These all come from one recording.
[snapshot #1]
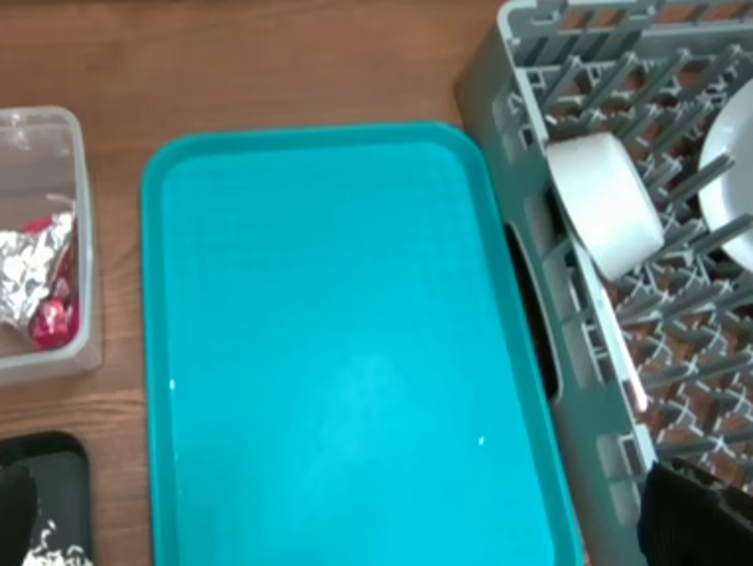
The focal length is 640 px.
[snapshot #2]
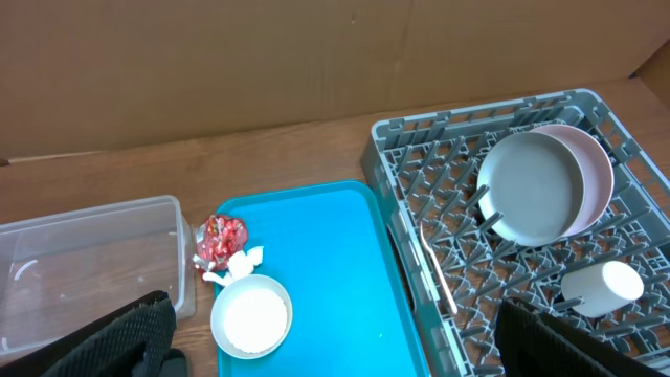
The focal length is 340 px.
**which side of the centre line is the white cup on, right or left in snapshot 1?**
right

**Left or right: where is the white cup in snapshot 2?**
right

